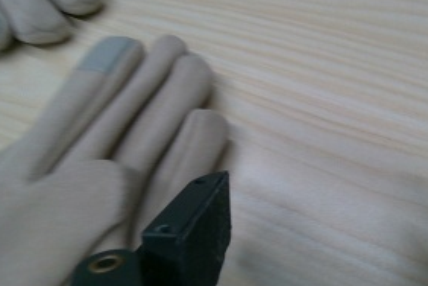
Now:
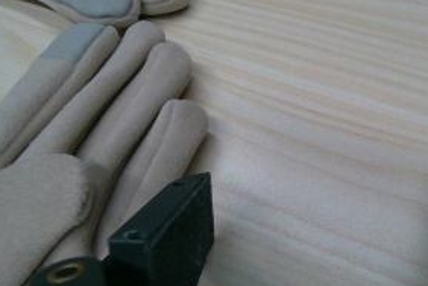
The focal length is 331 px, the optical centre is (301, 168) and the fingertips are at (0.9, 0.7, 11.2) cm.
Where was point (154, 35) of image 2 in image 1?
[177, 48]
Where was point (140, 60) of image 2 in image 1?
[165, 71]
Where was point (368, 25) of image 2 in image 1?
[377, 36]
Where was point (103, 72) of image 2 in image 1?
[134, 83]
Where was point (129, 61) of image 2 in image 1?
[156, 73]
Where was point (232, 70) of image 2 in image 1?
[250, 81]
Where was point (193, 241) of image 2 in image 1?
[215, 238]
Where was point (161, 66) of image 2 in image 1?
[185, 77]
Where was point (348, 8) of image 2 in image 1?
[358, 20]
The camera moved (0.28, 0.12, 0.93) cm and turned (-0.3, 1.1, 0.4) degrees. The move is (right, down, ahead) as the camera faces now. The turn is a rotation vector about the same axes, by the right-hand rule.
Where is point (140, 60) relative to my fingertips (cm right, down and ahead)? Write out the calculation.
In image 1: (165, 71)
Lens distortion: small
Corrected for the turn = (165, 71) rotated by (0.3, -1.1, -0.4) degrees = (157, 69)
Shift in x = 157 - 140 = 17 px
Pixels from centre = 157 - 301 = -144 px
Depth = (focal length * move right - pixels from centre * move ahead) / shift = (331 * 0.28 - (-144) * 0.93) / 17 = (92.68 - (-133.92)) / 17 = 226.6 / 17 = 13.3 cm
Right of the camera = (x - centre x) * depth / focal length = (140 - 301) * 13.3 / 331 = -6.5 cm
Down from the camera = (y - centre y) * depth / focal length = (60 - 168) * 13.3 / 331 = -4.3 cm
From the fingertips = (right, down, depth) - fingertips = (-6.5, -4.3, 13.3) - (0.9, 0.7, 11.2) = (-7.4, -5.0, 2.1) cm
Between the fingers? no
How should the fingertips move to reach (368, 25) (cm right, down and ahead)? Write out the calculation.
In image 1: (377, 36)
Lens distortion: small
Corrected for the turn = (377, 36) rotated by (0.3, -1.1, -0.4) degrees = (370, 34)
Shift in y = 34 - 25 = 9 px, too small to triangulate
Estimated depth ~ 15.3 cm
Right of the camera = (x - centre x) * depth / focal length = (368 - 301) * 15.3 / 331 = 3.1 cm
Down from the camera = (y - centre y) * depth / focal length = (25 - 168) * 15.3 / 331 = -6.6 cm
From the fingertips = (right, down, depth) - fingertips = (3.1, -6.6, 15.3) - (0.9, 0.7, 11.2) = (2.2, -7.3, 4.1) cm
Between the fingers? no
